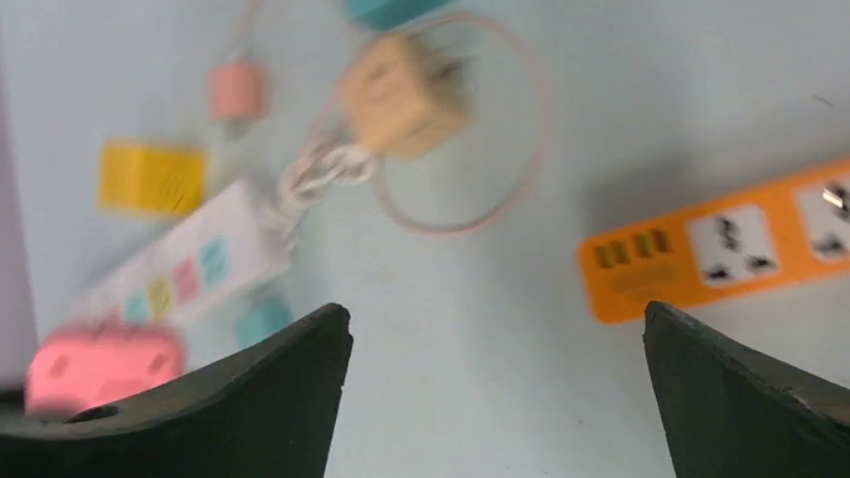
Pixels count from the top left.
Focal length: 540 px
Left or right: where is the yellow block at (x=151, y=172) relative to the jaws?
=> Left.
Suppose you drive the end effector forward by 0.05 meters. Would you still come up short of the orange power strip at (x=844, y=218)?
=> Yes.
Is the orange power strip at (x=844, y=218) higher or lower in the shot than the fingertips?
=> Higher.
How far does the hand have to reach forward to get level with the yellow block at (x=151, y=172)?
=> 25 centimeters.
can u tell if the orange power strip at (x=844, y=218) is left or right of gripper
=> Right.
